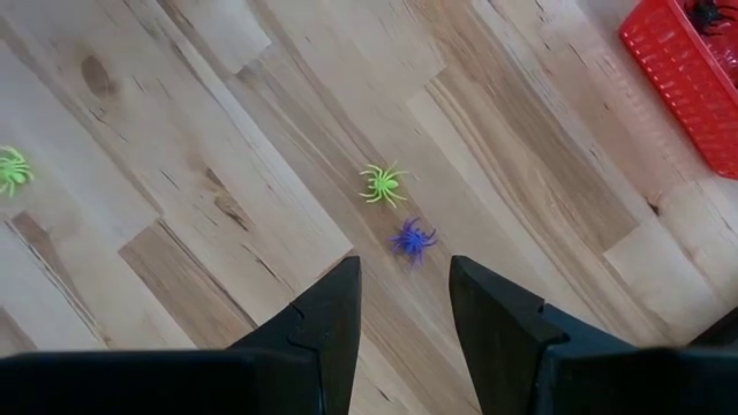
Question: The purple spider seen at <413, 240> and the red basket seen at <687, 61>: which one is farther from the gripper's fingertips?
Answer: the red basket

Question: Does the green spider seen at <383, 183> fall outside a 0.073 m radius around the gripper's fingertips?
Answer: yes

